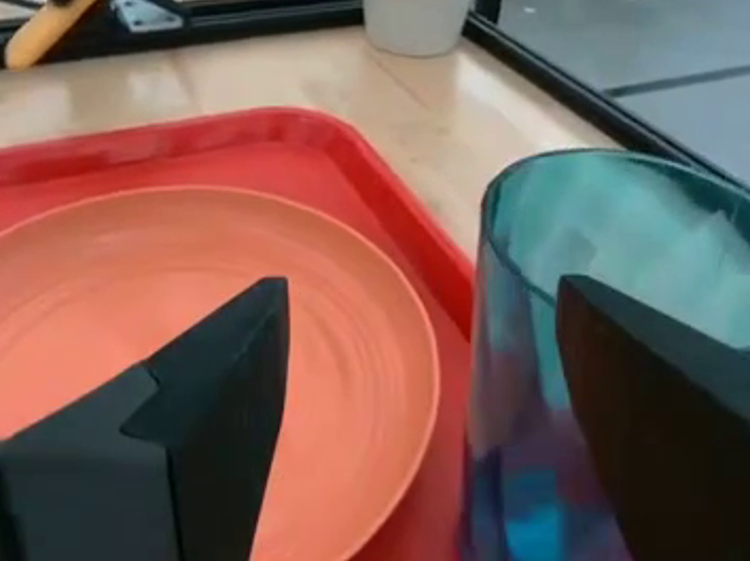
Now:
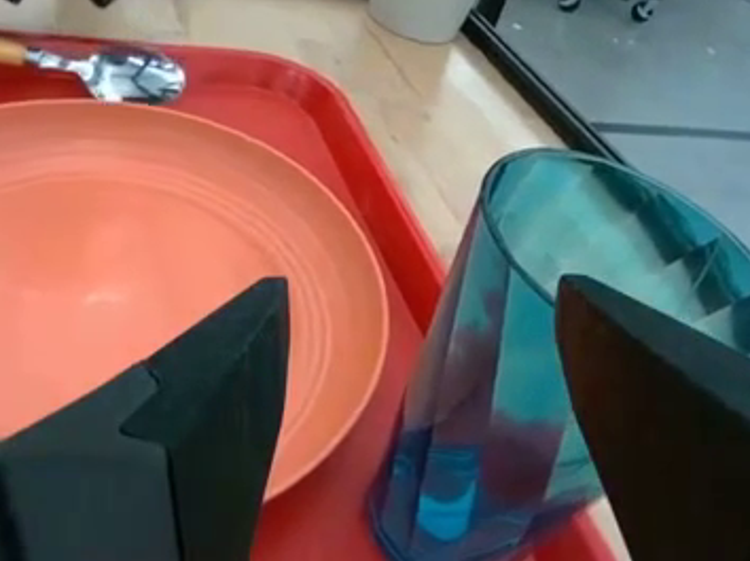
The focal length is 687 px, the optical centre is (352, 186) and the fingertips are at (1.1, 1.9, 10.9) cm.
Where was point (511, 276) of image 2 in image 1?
[523, 297]
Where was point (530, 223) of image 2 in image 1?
[543, 227]
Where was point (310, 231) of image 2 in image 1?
[346, 277]
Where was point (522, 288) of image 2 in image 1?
[537, 301]
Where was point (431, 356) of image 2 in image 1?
[476, 381]
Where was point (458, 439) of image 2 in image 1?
[517, 466]
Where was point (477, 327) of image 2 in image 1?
[507, 347]
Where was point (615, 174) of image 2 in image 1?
[620, 161]
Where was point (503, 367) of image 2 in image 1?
[547, 384]
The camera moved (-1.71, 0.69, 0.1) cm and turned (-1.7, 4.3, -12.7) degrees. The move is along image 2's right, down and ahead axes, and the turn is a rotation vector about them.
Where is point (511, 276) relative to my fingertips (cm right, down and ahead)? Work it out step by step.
In image 1: (523, 297)
Lens distortion: small
Corrected for the turn = (523, 297) rotated by (1.7, -4.3, 12.7) degrees = (443, 303)
Disparity in x = 443 − 511 = -68 px
Pixels from centre = 443 − 352 = 91 px
Depth = (focal length × move right − pixels from centre × move ahead) / disparity = (687 × (-1.71) − 91 × 0.1) / (-68) = (-1174.77 − 9.1) / (-68) = -1183.87 / (-68) = 17.4 cm
Right of the camera = (x − centre x) × depth / focal length = (511 − 352) × 17.4 / 687 = 4.0 cm
Down from the camera = (y − centre y) × depth / focal length = (276 − 186) × 17.4 / 687 = 2.3 cm
Offset = (right, down, depth) − fingertips = (4.0, 2.3, 17.4) − (1.1, 1.9, 10.9) = (2.9, 0.4, 6.5) cm
Is that point where the fingertips would close? no
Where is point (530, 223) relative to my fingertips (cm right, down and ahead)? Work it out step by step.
In image 1: (543, 227)
Lens distortion: small
Corrected for the turn = (543, 227) rotated by (1.7, -4.3, 12.7) degrees = (477, 241)
Disparity in x = 477 − 530 = -53 px
Pixels from centre = 477 − 352 = 125 px
Depth = (focal length × move right − pixels from centre × move ahead) / disparity = (687 × (-1.71) − 125 × 0.1) / (-53) = (-1174.77 − 12.5) / (-53) = -1187.27 / (-53) = 22.4 cm
Right of the camera = (x − centre x) × depth / focal length = (530 − 352) × 22.4 / 687 = 5.8 cm
Down from the camera = (y − centre y) × depth / focal length = (223 − 186) × 22.4 / 687 = 1.2 cm
Offset = (right, down, depth) − fingertips = (5.8, 1.2, 22.4) − (1.1, 1.9, 10.9) = (4.7, -0.7, 11.5) cm
Is that point where the fingertips would close? no
